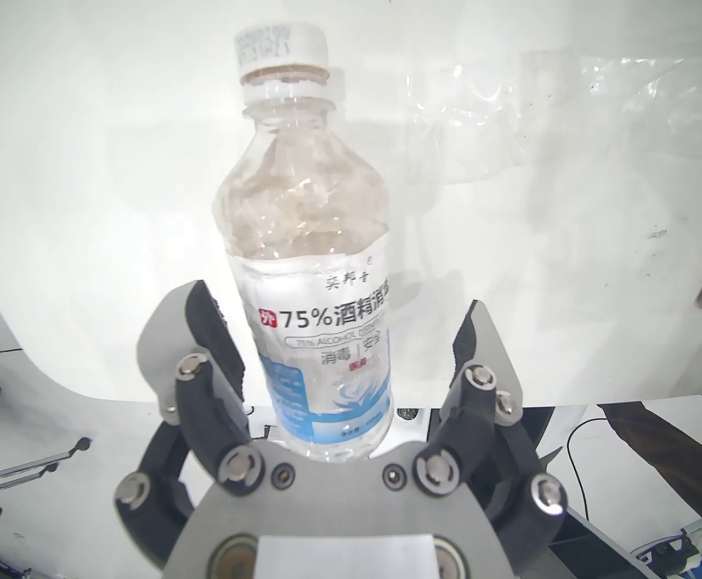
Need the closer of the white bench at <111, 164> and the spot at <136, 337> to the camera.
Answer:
the white bench at <111, 164>
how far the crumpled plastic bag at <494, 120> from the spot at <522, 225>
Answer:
5.6 centimeters
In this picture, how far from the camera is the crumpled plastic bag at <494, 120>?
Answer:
11.5 centimeters
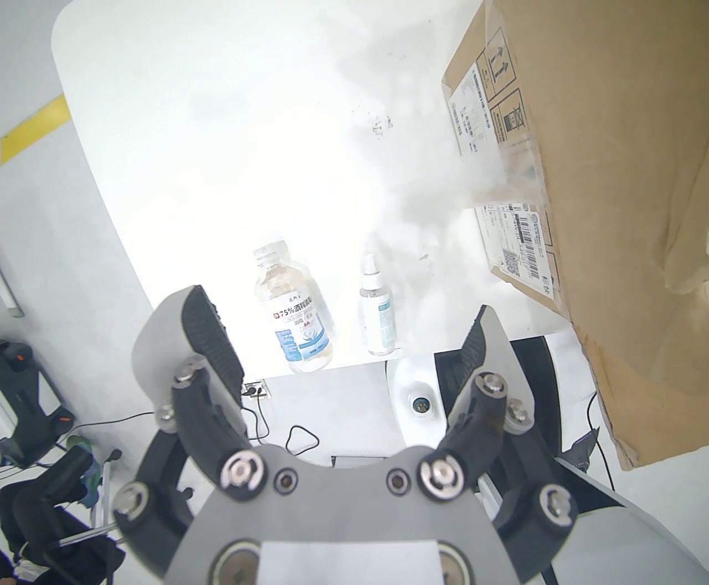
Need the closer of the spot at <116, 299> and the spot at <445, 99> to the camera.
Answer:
the spot at <445, 99>
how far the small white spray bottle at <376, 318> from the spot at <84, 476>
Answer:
201.2 centimeters
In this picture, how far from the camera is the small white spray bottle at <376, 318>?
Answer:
34.8 centimeters
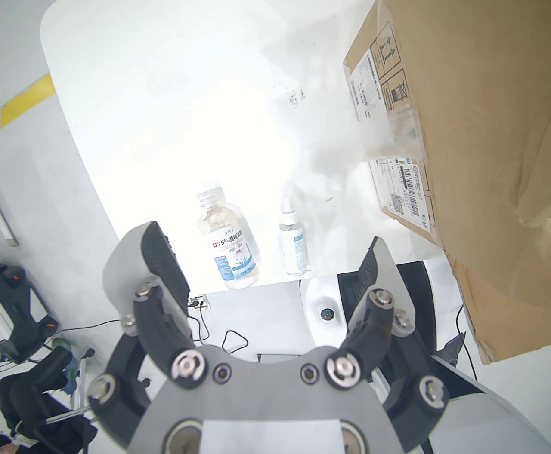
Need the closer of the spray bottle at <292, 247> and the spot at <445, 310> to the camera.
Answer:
the spray bottle at <292, 247>
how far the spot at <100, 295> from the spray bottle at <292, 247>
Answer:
153.8 centimeters
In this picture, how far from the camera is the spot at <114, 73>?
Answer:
31.5 centimeters
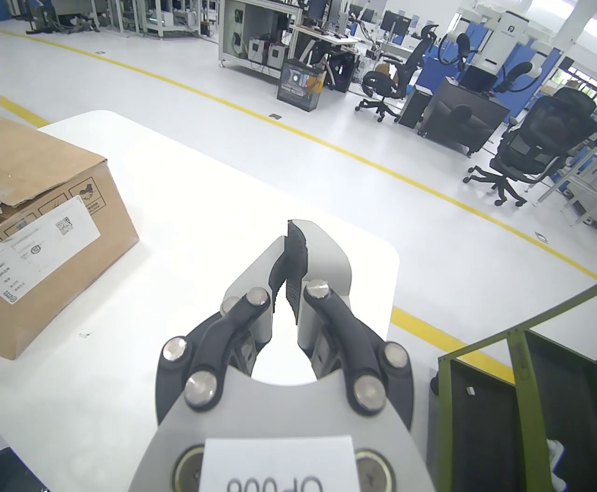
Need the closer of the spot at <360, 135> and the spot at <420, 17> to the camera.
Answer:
the spot at <360, 135>
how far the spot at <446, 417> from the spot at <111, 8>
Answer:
676.0 centimeters
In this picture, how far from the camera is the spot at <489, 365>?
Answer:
105.2 centimeters
